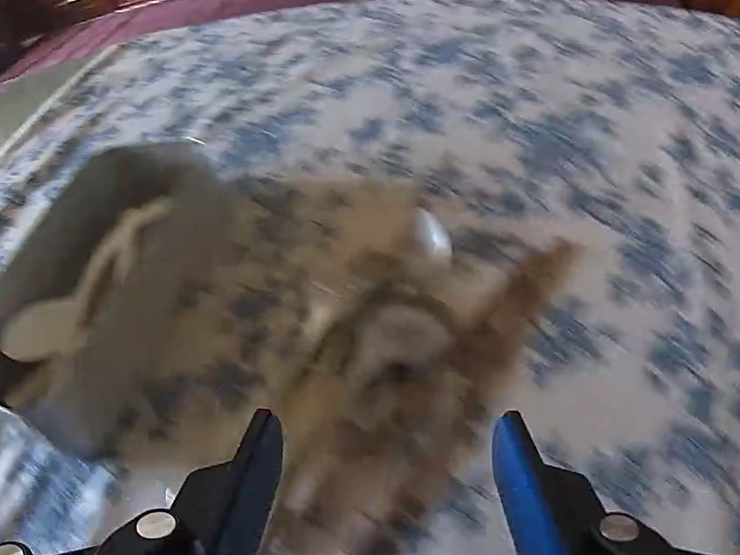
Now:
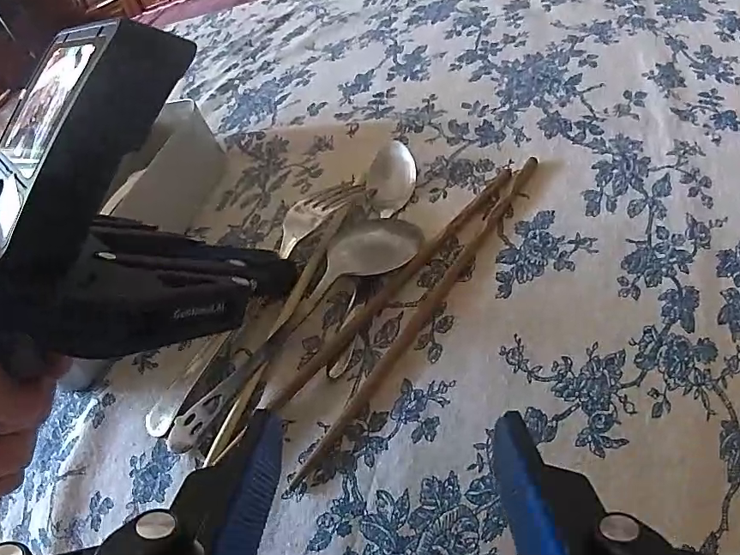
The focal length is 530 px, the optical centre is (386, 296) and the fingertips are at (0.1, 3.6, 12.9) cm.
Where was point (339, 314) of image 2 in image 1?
[375, 399]
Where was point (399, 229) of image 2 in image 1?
[431, 310]
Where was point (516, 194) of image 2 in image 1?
[546, 277]
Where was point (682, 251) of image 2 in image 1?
[701, 345]
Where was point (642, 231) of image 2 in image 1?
[666, 323]
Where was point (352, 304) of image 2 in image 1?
[387, 389]
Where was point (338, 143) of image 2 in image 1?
[356, 202]
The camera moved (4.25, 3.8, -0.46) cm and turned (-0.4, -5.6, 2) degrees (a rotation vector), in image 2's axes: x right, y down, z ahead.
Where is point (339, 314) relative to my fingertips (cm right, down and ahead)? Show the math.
Same point in image 1: (375, 399)
Lens distortion: small
With the camera's turn undone = (375, 399) rotated by (0.4, 5.6, -2) degrees = (430, 395)
Shift in x = 430 - 339 = 91 px
Pixels from centre = 430 - 386 = 44 px
Depth = (focal length × move right - pixels from centre × move ahead) / shift = (530 × 4.25 - 44 × (-0.46)) / 91 = (2252.5 - (-20.24)) / 91 = 2272.74 / 91 = 25.0 cm
Right of the camera = (x - centre x) × depth / focal length = (339 - 386) × 25.0 / 530 = -2.2 cm
Down from the camera = (y - centre y) × depth / focal length = (314 - 296) × 25.0 / 530 = 0.8 cm
Offset = (right, down, depth) - fingertips = (-2.2, 0.8, 25.0) - (0.1, 3.6, 12.9) = (-2.3, -2.8, 12.1) cm
Between the fingers? no
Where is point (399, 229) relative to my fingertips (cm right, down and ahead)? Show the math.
Same point in image 1: (431, 310)
Lens distortion: small
With the camera's turn undone = (431, 310) rotated by (0.4, 5.6, -2) degrees = (484, 304)
Shift in x = 484 - 399 = 85 px
Pixels from centre = 484 - 386 = 98 px
Depth = (focal length × move right - pixels from centre × move ahead) / shift = (530 × 4.25 - 98 × (-0.46)) / 85 = (2252.5 - (-45.08)) / 85 = 2297.58 / 85 = 27.0 cm
Right of the camera = (x - centre x) × depth / focal length = (399 - 386) × 27.0 / 530 = 0.7 cm
Down from the camera = (y - centre y) × depth / focal length = (229 - 296) × 27.0 / 530 = -3.4 cm
Offset = (right, down, depth) - fingertips = (0.7, -3.4, 27.0) - (0.1, 3.6, 12.9) = (0.6, -7.0, 14.1) cm
Between the fingers? no
